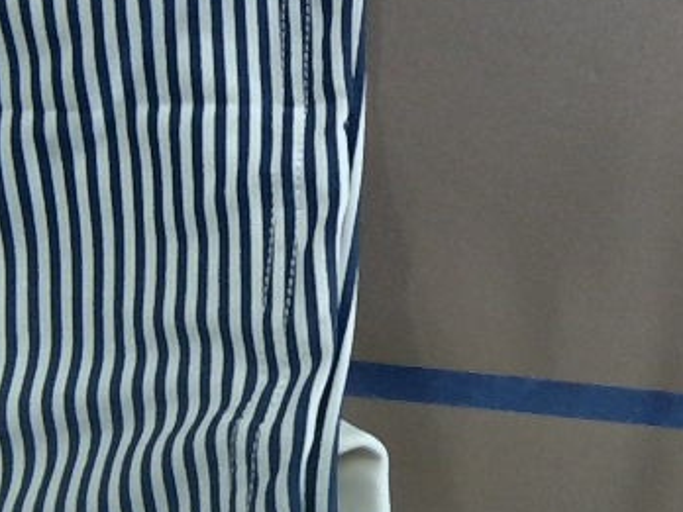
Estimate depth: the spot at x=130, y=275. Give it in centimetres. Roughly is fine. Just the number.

25

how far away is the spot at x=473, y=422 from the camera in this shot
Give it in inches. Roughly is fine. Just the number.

10

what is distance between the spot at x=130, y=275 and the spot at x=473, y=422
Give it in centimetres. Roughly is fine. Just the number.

10

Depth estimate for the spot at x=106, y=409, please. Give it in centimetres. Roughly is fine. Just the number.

24

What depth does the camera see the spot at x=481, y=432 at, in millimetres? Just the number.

245

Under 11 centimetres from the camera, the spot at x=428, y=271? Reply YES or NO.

NO

